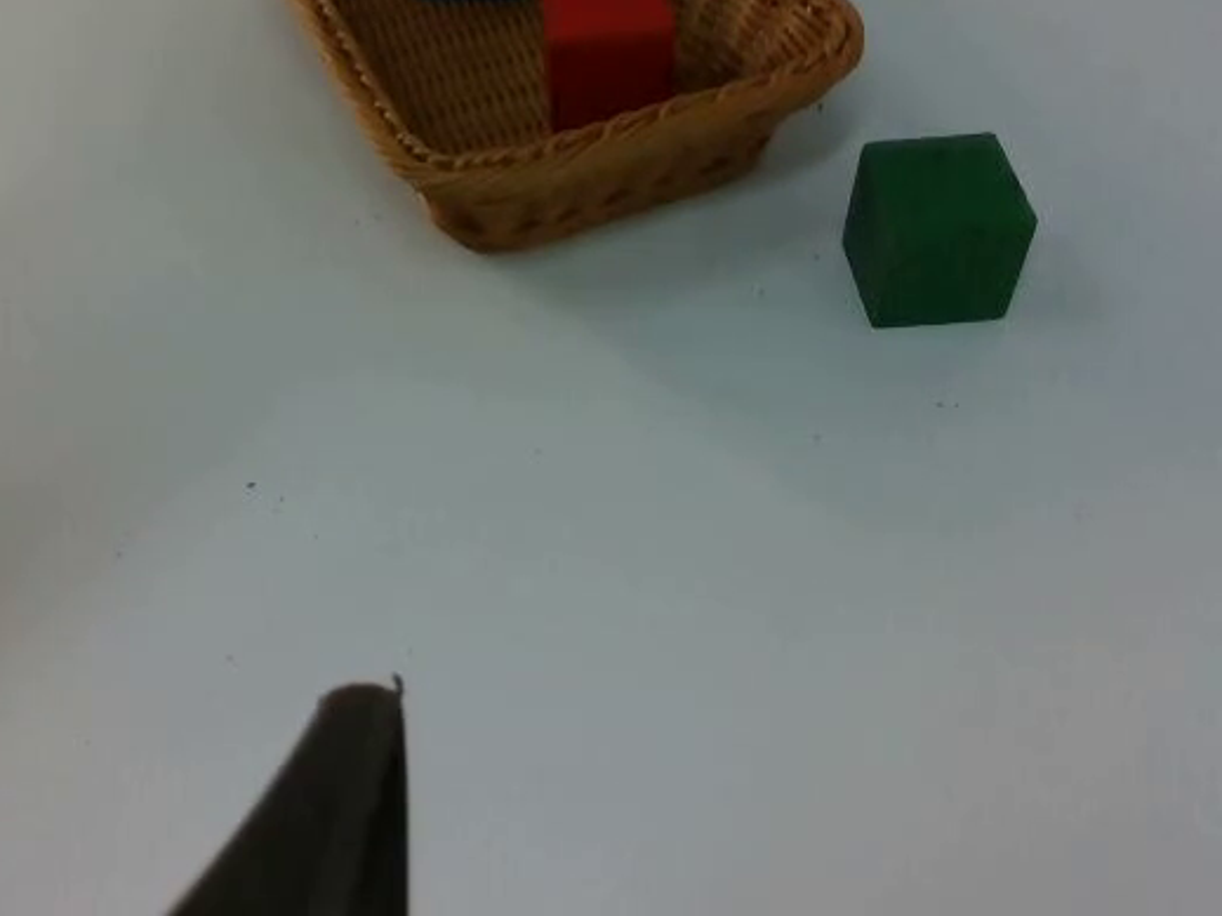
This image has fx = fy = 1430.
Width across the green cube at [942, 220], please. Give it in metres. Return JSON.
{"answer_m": 0.072}
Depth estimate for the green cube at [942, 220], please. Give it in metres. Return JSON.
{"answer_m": 0.499}
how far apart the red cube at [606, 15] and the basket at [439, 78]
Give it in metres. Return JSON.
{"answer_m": 0.094}
